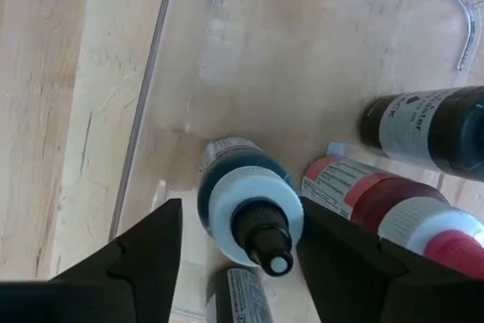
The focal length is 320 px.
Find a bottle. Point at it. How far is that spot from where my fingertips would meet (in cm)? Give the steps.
Where the fingertips would meet: at (245, 214), depth ≈ 10.9 cm
Bottle: at (443, 129), depth ≈ 11.9 cm
Forward = object depth - fingertip depth = 11.9 - 10.9 = 1.0 cm
Right of the fingertips ≈ 7.5 cm
Down from the fingertips ≈ -3.0 cm
Distance = √(forward² + right² + down²) = √(1.0² + 7.5² + (-3.0)²) = 8.1 cm
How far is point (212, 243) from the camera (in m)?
0.194
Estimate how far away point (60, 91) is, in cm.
18.1
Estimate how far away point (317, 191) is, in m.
0.160
